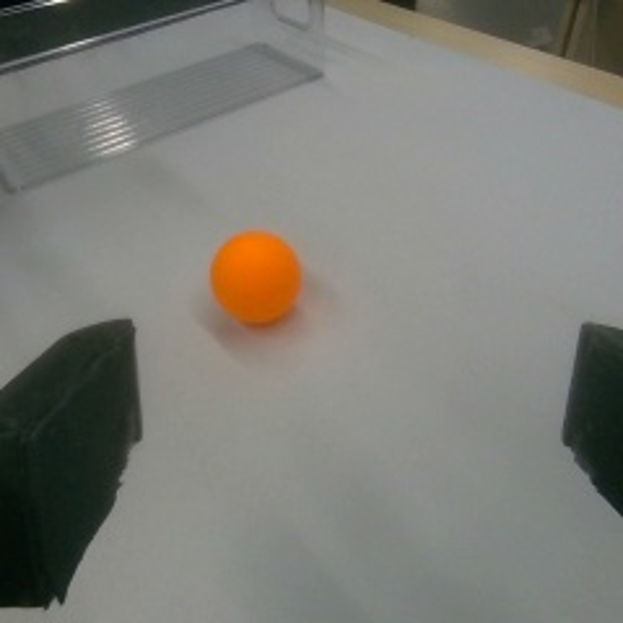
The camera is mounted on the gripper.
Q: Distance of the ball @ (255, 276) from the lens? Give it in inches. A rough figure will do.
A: 9
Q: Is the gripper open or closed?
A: It's open.
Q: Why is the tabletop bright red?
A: It isn't red; it's whitish grey.
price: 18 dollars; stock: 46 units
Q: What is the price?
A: The price is 18 dollars.
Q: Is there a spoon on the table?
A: No, there's no spoon.
